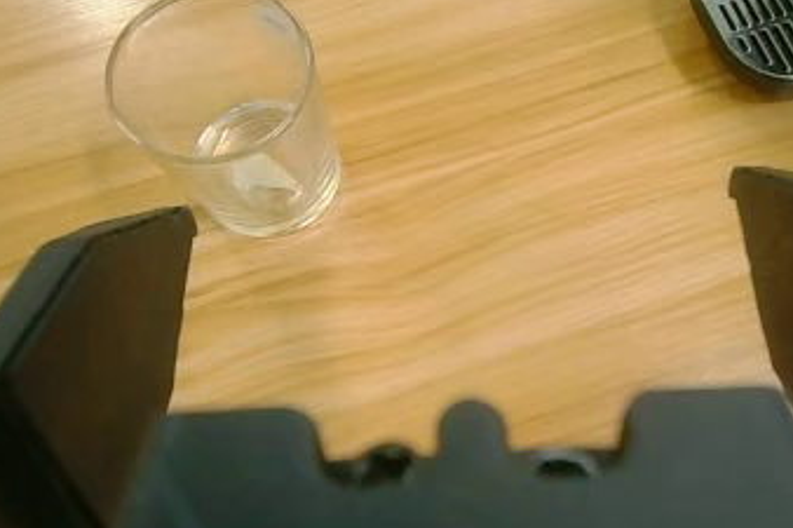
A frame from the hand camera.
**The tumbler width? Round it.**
7cm.

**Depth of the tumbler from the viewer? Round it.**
32cm.

